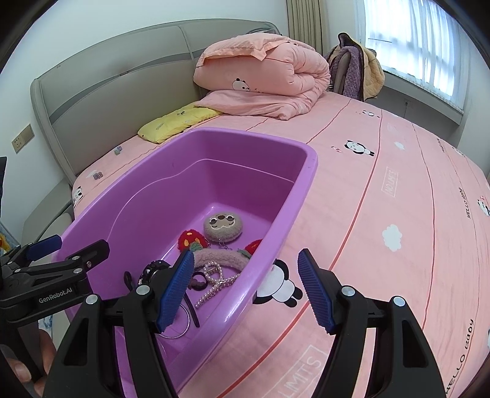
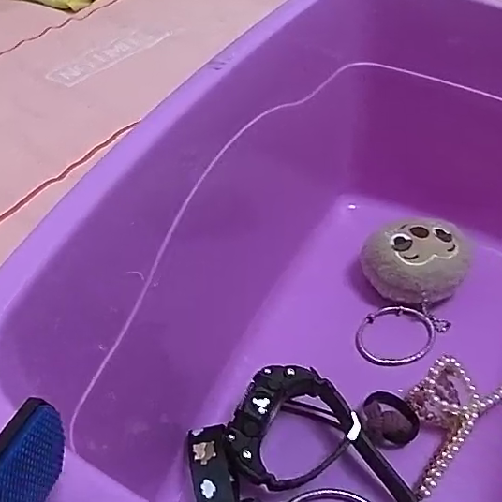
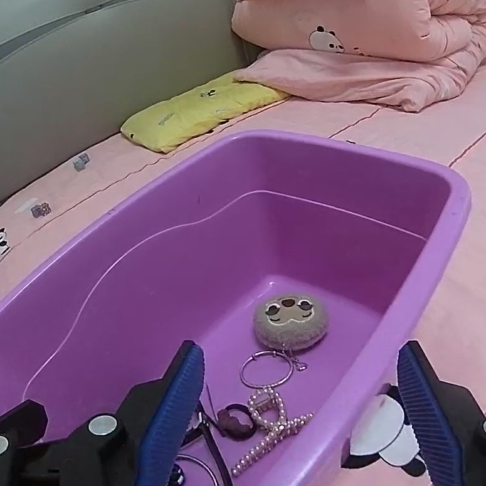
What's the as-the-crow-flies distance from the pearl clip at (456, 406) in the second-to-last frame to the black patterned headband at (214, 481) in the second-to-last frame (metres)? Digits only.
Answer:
0.146
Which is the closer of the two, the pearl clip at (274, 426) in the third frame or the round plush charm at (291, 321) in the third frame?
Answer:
pearl clip
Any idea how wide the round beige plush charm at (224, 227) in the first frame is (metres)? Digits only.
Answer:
0.076
